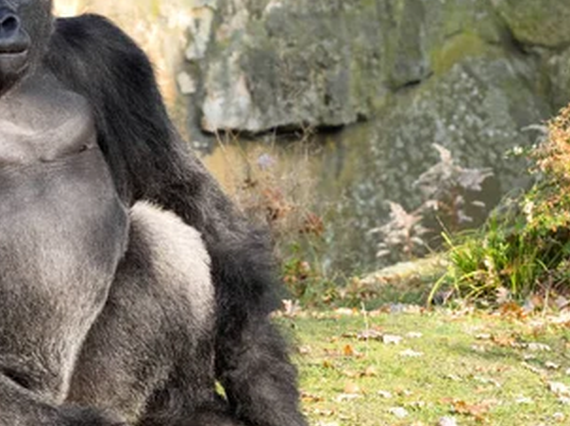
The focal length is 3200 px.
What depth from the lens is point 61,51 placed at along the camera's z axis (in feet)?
29.9

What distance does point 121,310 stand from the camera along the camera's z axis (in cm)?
911

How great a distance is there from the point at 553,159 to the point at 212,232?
5371 mm

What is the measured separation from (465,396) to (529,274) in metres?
3.91

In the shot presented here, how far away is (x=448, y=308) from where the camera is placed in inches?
576

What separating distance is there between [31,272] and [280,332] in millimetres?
1118

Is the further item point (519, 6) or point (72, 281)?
point (519, 6)

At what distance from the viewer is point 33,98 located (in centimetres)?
882

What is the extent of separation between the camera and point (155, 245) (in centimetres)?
914

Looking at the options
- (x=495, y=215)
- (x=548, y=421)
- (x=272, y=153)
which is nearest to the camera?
(x=548, y=421)

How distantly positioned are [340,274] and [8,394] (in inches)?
412

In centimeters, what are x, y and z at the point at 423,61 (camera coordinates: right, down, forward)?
(95, -104, 2182)

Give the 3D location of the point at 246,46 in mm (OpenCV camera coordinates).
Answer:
(-252, -1086, 20812)

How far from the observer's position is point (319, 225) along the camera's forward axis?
18.8 meters

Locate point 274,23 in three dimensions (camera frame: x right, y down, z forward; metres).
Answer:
(-0.07, -1.25, 21.04)

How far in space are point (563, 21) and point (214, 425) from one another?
13326mm

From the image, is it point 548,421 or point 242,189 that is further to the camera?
point 242,189

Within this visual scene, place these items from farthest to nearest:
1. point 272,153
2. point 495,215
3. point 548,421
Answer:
point 272,153 → point 495,215 → point 548,421

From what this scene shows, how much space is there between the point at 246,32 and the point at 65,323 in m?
12.2

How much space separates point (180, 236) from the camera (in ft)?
30.3

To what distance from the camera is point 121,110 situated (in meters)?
9.28

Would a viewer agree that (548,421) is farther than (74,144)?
Yes

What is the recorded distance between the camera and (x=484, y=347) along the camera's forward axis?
41.3 feet
